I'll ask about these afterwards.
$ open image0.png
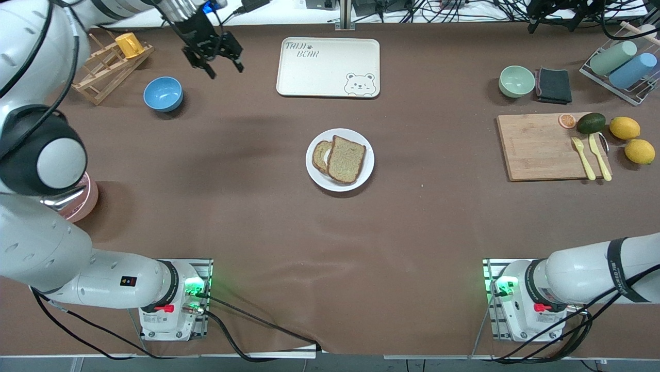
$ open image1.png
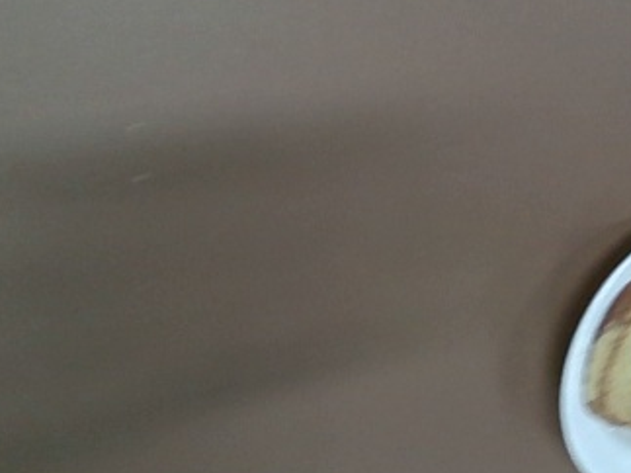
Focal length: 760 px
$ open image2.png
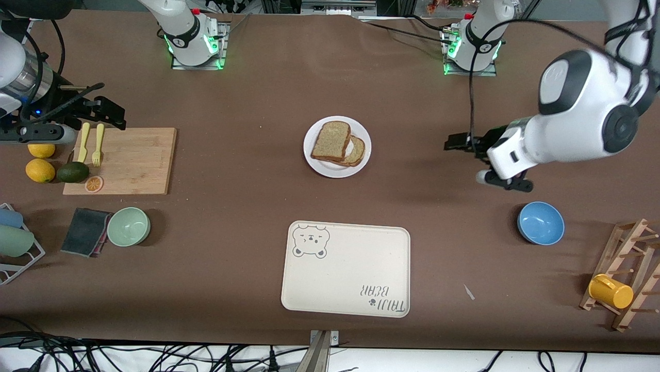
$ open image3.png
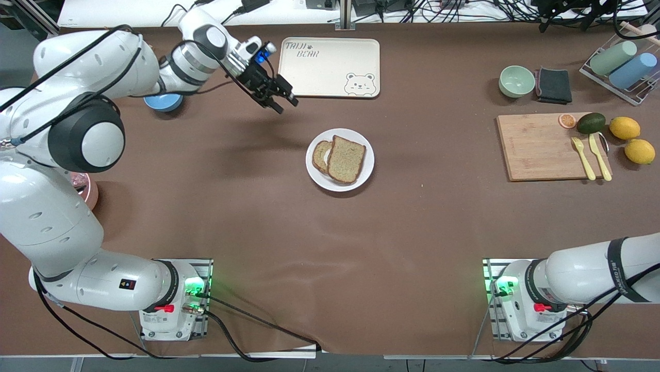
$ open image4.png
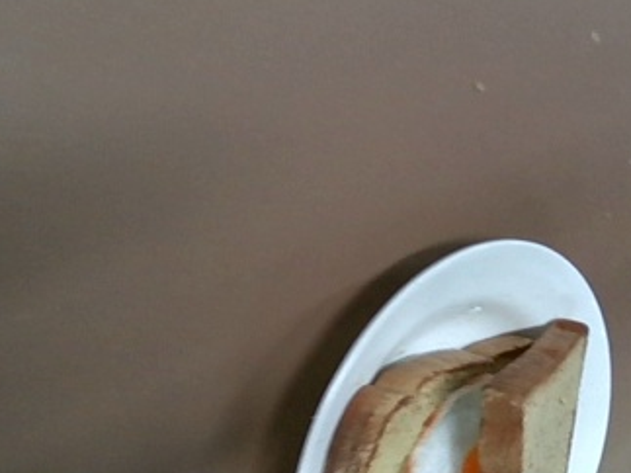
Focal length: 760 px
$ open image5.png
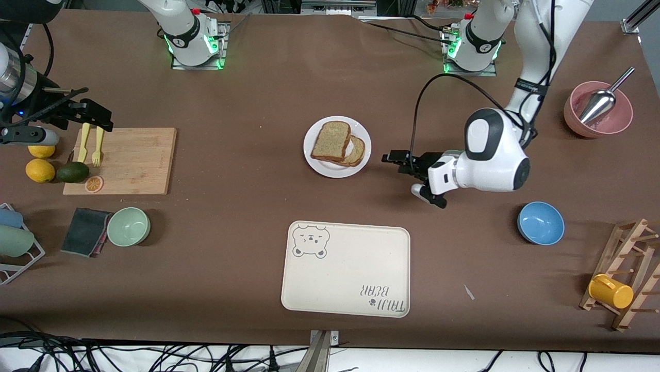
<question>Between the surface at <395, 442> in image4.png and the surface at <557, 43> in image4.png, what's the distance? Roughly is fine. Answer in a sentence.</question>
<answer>The actual distance between the surface at <395, 442> in image4.png and the surface at <557, 43> in image4.png is close to 227mm.</answer>
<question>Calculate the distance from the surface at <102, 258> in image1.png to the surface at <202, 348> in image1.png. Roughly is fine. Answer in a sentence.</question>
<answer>A string stretched from the surface at <102, 258> in image1.png to the surface at <202, 348> in image1.png would measure 71mm.</answer>
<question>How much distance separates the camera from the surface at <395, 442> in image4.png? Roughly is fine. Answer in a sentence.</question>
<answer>From the lens, the surface at <395, 442> in image4.png is about 312mm away.</answer>
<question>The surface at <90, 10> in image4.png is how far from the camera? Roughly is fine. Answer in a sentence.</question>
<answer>The distance from the camera to the surface at <90, 10> in image4.png is 255mm.</answer>
